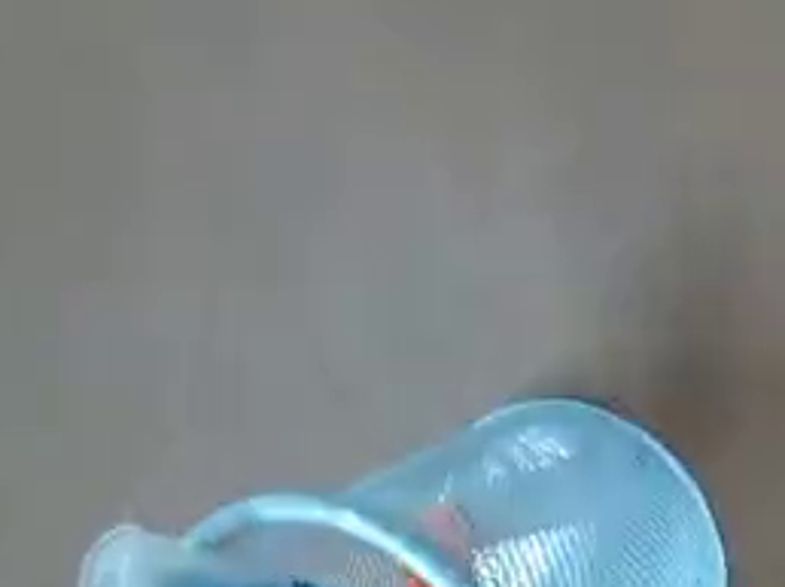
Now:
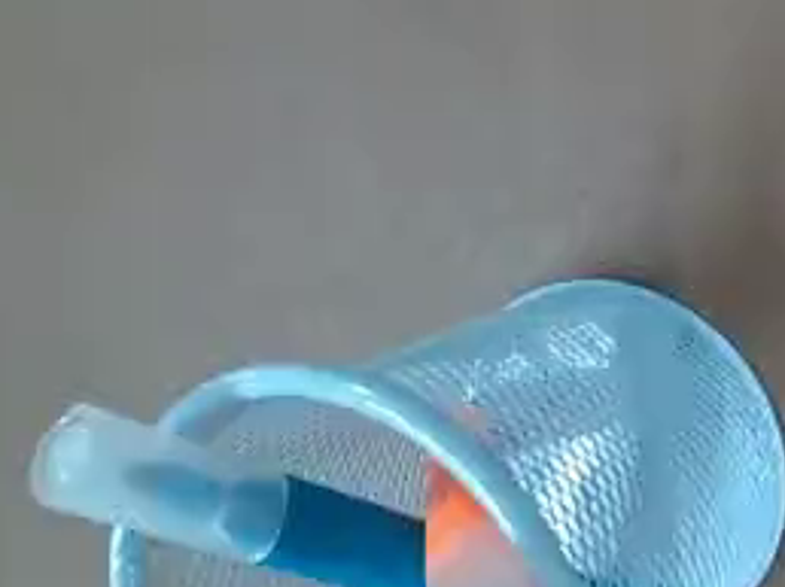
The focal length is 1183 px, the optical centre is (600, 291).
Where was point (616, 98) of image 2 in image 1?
[583, 236]
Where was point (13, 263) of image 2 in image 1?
[23, 345]
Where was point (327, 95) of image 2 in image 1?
[324, 215]
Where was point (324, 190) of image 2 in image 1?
[318, 298]
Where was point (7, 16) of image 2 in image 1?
[29, 121]
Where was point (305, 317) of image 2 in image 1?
[297, 411]
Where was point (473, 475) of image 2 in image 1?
out of view
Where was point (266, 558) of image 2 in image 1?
out of view
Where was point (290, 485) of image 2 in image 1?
out of view
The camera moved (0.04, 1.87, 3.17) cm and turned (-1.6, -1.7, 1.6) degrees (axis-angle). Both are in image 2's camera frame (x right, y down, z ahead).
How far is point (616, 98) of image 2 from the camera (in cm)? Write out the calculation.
Match in image 1: (583, 236)
Lens distortion: small
Corrected for the turn = (583, 236) rotated by (1.6, 1.7, -1.6) degrees = (616, 203)
Parallax in y = 203 - 98 = 105 px
Pixels from centre = 203 - 291 = -88 px
Depth = (focal length × move down - pixels from centre × move ahead) / parallax = (1183 × 1.87 - (-88) × 3.17) / 105 = (2212.21 - (-278.96)) / 105 = 2491.17 / 105 = 23.7 cm
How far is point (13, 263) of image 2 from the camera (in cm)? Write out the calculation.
Match in image 1: (23, 345)
Lens distortion: small
Corrected for the turn = (23, 345) rotated by (1.6, 1.7, -1.6) degrees = (68, 327)
Parallax in y = 327 - 263 = 64 px
Pixels from centre = 327 - 291 = 36 px
Depth = (focal length × move down - pixels from centre × move ahead) / parallax = (1183 × 1.87 - 36 × 3.17) / 64 = (2212.21 - 114.12) / 64 = 2098.09 / 64 = 32.8 cm
